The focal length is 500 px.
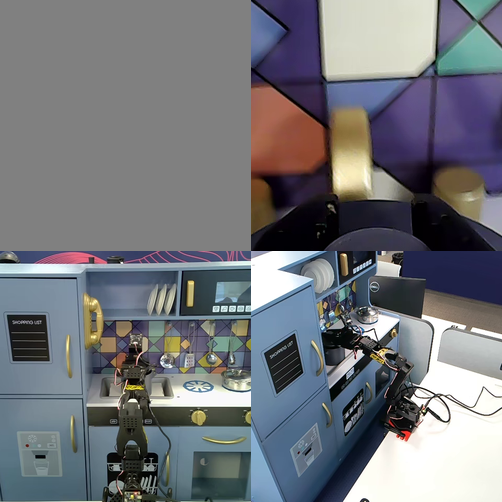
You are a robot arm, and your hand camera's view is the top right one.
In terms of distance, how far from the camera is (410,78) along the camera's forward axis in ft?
0.865

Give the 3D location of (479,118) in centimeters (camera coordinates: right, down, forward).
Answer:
(5.8, -0.4, 28.0)

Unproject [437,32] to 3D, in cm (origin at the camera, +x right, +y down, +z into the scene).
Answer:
(3.1, -4.7, 25.2)

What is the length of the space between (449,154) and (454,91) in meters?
0.041

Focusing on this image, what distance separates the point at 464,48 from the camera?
25.7 cm

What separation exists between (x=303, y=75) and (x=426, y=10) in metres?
0.071

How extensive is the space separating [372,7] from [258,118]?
3.40 inches

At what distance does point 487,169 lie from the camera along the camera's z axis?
0.986 ft

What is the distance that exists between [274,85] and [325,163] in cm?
5.6

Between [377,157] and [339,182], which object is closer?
[339,182]

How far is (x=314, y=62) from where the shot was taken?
0.836 ft

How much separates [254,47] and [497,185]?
16.8 centimetres

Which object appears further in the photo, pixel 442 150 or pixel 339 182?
pixel 442 150

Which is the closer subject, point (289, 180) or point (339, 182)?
point (339, 182)

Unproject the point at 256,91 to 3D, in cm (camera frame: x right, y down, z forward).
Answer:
(-6.3, -1.8, 26.1)

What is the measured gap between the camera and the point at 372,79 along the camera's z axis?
26.2cm

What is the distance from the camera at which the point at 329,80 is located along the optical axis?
10.25 inches

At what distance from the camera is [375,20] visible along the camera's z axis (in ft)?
0.807

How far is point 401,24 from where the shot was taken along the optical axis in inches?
9.77

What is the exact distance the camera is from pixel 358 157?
0.203 metres
